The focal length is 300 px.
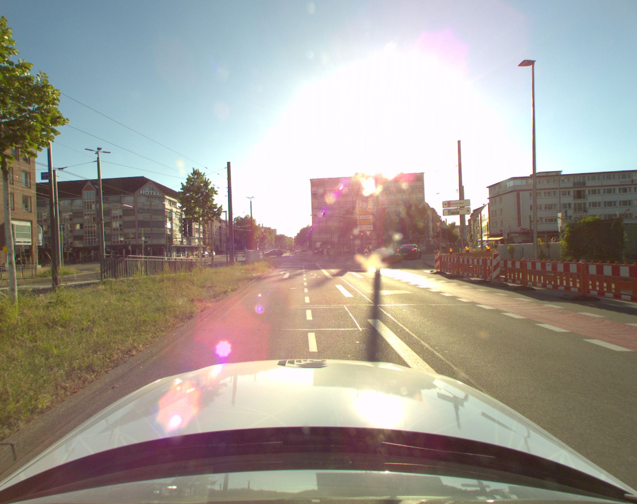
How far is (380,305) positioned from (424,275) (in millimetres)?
8985

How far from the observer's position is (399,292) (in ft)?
33.8

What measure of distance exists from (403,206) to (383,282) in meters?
68.5

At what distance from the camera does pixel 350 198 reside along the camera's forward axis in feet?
255

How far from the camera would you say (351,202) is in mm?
77639

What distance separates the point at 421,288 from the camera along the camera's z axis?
36.6ft

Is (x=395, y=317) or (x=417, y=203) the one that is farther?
(x=417, y=203)

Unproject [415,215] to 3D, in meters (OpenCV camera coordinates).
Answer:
(22.42, -8.32, 70.50)

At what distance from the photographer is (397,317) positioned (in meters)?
6.58

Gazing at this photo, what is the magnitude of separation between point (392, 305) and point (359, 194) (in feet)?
238

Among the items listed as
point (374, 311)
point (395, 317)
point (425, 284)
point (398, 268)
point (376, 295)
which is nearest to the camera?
point (395, 317)

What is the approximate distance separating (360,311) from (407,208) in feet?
226

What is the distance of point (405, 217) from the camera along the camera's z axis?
71.4 metres

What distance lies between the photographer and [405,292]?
399 inches

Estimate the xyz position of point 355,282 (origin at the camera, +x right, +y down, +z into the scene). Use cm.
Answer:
(163, 130, 1319)

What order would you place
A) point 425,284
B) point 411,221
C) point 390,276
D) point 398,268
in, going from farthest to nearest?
point 411,221 → point 398,268 → point 390,276 → point 425,284

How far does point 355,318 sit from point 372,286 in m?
5.54

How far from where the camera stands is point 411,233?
239 ft

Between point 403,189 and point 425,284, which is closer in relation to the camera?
point 425,284

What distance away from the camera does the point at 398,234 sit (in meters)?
77.8

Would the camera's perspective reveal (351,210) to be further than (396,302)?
Yes

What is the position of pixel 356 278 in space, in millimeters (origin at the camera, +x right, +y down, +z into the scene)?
(1866, 1276, 14965)

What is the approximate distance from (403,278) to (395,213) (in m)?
66.0
